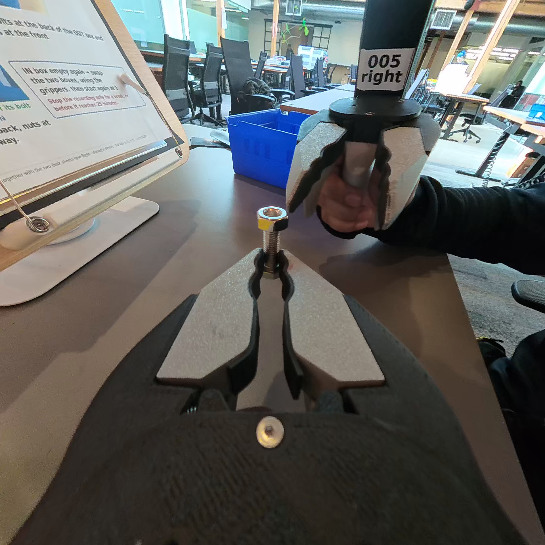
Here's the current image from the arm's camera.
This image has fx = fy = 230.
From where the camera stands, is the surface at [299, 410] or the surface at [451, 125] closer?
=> the surface at [299, 410]
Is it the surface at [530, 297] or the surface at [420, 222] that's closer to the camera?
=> the surface at [420, 222]
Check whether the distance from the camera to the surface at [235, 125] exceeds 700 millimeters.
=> no
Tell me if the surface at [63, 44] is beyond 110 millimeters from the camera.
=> yes
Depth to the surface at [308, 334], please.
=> 77 millimeters
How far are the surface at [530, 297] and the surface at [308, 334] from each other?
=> 536 millimeters
